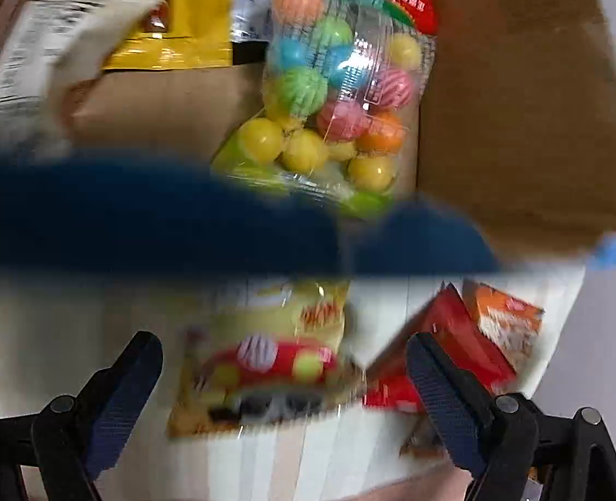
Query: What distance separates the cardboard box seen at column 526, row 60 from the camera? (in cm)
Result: 9.6
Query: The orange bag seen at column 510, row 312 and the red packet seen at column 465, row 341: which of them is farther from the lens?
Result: orange bag
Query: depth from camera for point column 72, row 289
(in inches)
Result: 3.8
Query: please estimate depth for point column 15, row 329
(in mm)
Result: 87
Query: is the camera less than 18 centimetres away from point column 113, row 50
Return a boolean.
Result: True
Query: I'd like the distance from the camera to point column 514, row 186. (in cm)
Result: 10.9
